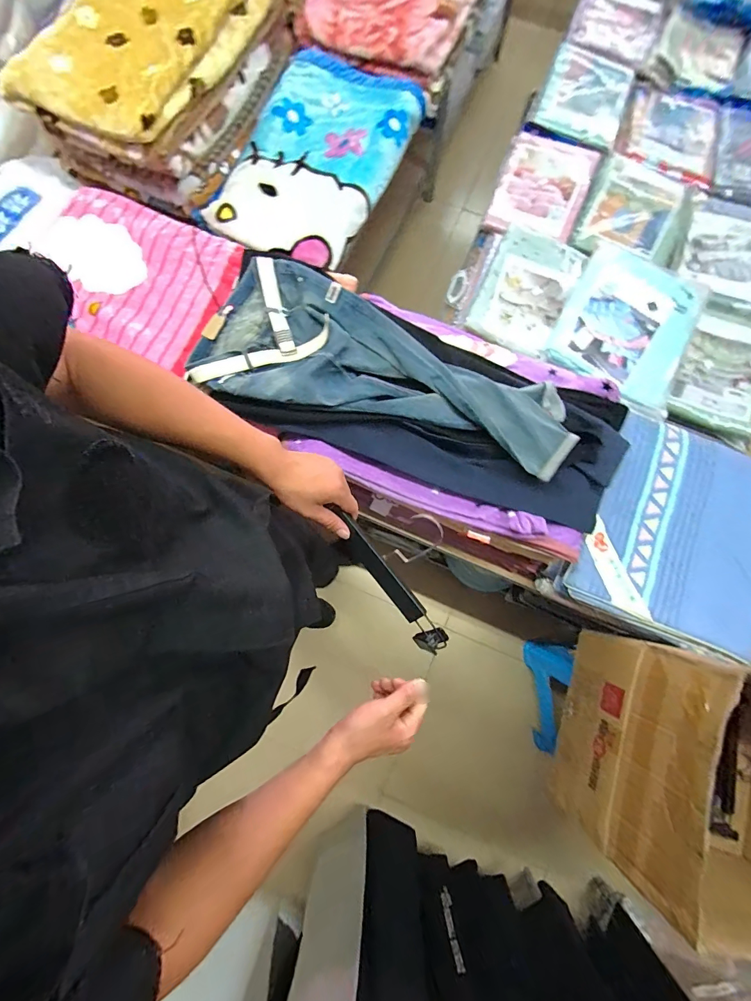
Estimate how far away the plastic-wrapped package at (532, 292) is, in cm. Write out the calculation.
Edge pixels: (550, 239), (500, 345)
True size ~ 31.7 cm
Size in the image = sqrt((550 - 500)**2 + (345 - 239)**2) = 117 px
Focal length ~ 390 px
Distance from the camera = focal length * true size / size in the image = 390 * 31.7 / 117 = 105.7 cm
